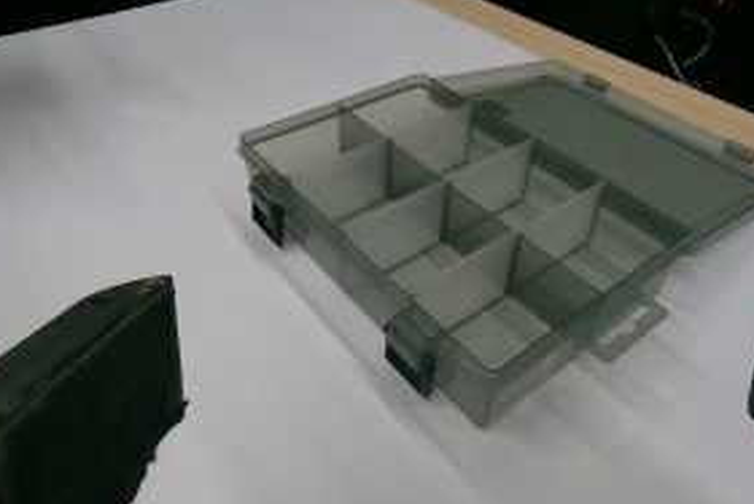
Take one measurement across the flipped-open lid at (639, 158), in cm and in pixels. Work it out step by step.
Real size ≈ 19.2 cm
Edges: (480, 73), (746, 215)
Apparent size = √((746 - 480)² + (215 - 73)²) = 302 px
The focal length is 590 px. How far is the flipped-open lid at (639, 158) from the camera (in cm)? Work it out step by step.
Distance from the camera = focal length · real size / apparent size = 590 · 19.2 / 302 = 37.5 cm
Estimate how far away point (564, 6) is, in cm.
126.2
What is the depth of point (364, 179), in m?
0.319
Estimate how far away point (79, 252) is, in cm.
31.0
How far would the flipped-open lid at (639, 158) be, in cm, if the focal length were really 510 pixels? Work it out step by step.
Distance from the camera = focal length · real size / apparent size = 510 · 19.2 / 302 = 32.4 cm
